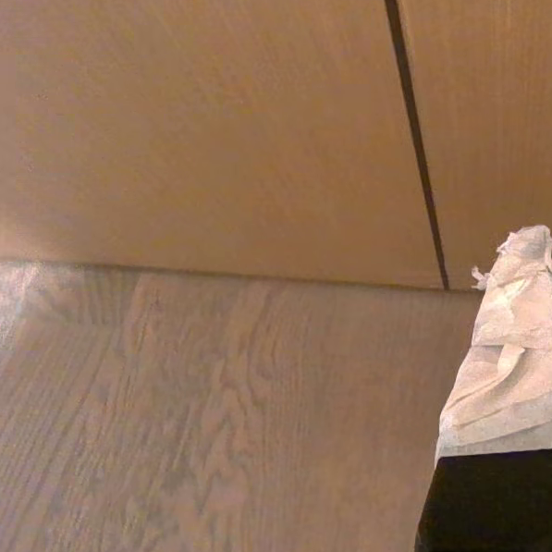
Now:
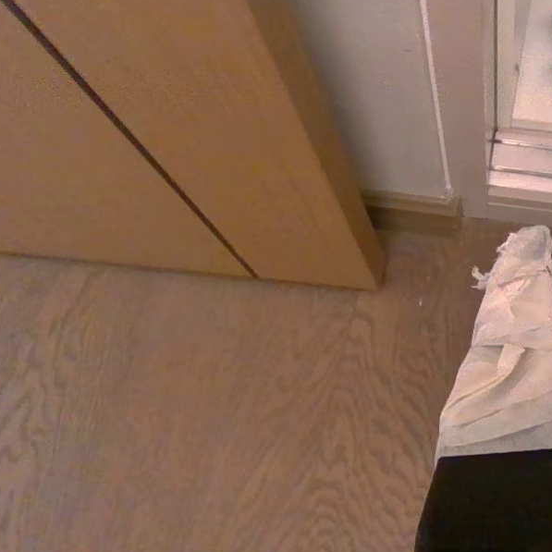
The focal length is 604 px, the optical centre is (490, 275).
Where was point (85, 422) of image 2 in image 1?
[291, 441]
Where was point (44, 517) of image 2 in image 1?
[266, 539]
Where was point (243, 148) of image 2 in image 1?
[540, 163]
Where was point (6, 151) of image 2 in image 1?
[270, 171]
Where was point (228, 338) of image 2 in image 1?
[424, 352]
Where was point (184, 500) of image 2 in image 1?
[407, 518]
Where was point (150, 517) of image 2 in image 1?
[374, 536]
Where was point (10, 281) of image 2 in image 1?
[190, 300]
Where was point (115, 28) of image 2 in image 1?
[495, 47]
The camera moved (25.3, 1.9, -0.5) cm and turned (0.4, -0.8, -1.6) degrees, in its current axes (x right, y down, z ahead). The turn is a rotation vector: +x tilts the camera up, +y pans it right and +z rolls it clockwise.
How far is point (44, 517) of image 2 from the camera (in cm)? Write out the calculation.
In image 1: (266, 539)
Lens distortion: too large to triangulate
Depth ≈ 66.7 cm
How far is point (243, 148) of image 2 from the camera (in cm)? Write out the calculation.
In image 1: (540, 163)
Lens distortion: small
With the camera's turn undone = (540, 163) rotated by (-0.4, 0.8, 1.6) degrees = (551, 169)
Parallax in x = 551 - 243 = 308 px
Pixels from centre = 551 - 490 = 61 px
Depth = (focal length × move right - pixels from centre × move ahead) / parallax = (604 × 25.3 - 61 × (-0.5)) / 308 = (15281.2 - (-30.5)) / 308 = 15311.7 / 308 = 49.7 cm
